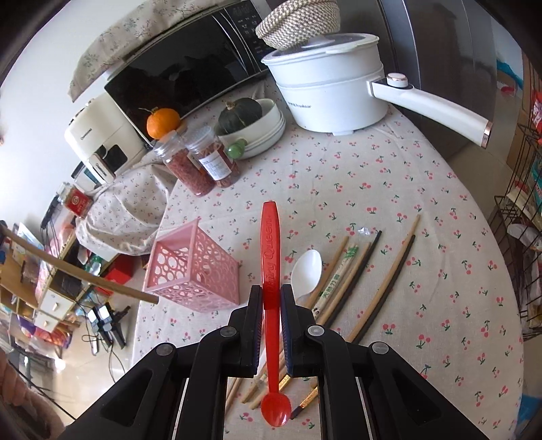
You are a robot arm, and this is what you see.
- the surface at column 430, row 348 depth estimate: 14.1 cm
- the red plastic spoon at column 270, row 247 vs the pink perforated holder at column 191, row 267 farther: The pink perforated holder
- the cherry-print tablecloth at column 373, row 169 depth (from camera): 28.6 cm
